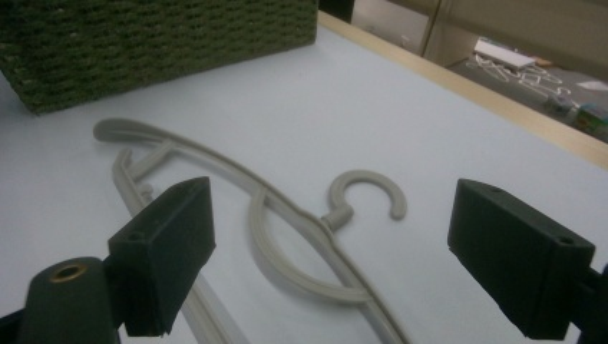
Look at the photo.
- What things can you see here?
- A hanger, a woven basket, a pale tabletop and black gripper fingers
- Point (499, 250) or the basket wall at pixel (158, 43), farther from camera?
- the basket wall at pixel (158, 43)
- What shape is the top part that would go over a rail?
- It is an open, rounded hook, curved much like a question mark.
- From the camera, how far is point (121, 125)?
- approximately 0.290 m
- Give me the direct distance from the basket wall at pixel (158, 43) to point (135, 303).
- approximately 0.357 m
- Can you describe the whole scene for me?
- A grey clothes hanger lies flat on a pale tabletop between two black gripper fingers. Behind it sits a dark green woven basket, and past the table's wood-coloured edge there is a blurry lower area with some white items scattered on it.
